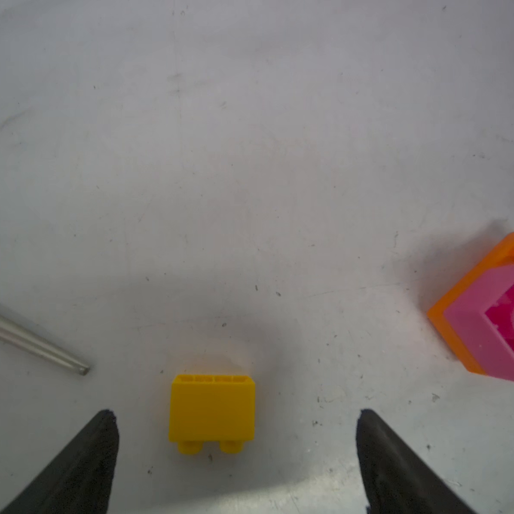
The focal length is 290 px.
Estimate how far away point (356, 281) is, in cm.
13.3
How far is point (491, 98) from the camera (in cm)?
16.0
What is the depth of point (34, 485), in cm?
6.5
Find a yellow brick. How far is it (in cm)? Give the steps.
Pixel: (211, 411)
Opposite edges: (169, 413), (255, 415)
Size in pixels = √((255 - 169)² + (415 - 413)²) = 86 px
Real size ≈ 3.1 cm
Depth = focal length × real size / size in pixels = 290 × 3.1 / 86 = 10.5 cm
